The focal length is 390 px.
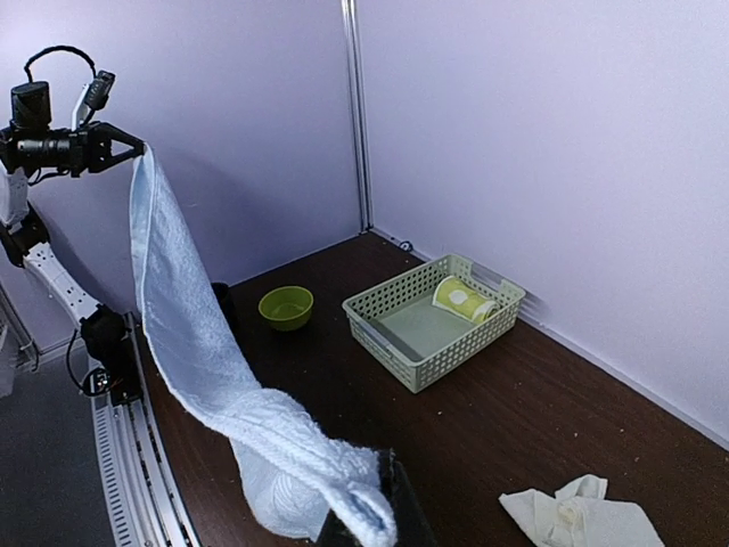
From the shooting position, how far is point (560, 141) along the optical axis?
1.870 ft

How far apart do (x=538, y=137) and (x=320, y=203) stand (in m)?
0.64

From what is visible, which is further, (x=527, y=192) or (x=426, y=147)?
(x=426, y=147)

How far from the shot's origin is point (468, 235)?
0.84 meters

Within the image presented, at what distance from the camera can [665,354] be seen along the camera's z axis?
1.708 feet

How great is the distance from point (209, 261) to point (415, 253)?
535 mm

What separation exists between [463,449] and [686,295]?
427 mm

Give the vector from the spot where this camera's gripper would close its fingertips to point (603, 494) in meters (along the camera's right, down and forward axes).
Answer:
(0.324, 0.256, 0.317)

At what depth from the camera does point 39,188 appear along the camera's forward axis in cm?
59.8

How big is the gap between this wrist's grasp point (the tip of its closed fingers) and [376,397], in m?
0.55

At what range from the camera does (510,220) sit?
0.73 metres

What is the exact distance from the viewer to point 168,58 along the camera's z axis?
664 millimetres

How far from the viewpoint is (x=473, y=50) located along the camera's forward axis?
63.4 centimetres

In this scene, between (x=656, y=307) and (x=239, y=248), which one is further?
(x=239, y=248)

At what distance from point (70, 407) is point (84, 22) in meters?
0.78

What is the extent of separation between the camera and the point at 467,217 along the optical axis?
2.718ft

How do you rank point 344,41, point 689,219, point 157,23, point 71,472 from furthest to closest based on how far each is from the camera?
point 344,41, point 157,23, point 71,472, point 689,219

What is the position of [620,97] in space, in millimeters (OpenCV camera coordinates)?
(373, -259, 452)

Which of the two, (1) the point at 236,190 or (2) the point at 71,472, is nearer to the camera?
(2) the point at 71,472

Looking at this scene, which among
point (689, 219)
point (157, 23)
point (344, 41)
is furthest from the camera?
point (344, 41)

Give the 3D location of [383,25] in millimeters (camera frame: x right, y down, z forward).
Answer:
(31, -580, 787)

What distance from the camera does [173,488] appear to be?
1.543 feet

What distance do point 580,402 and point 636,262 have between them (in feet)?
0.82

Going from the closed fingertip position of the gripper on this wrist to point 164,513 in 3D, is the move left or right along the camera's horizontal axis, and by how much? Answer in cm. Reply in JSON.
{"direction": "left", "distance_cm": 30.2}

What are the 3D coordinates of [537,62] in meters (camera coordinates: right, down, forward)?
(0.280, -0.350, 0.540)

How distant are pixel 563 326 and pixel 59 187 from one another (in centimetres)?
109.5

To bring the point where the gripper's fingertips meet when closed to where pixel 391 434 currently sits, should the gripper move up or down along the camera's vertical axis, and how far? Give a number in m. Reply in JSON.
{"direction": "down", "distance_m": 0.194}
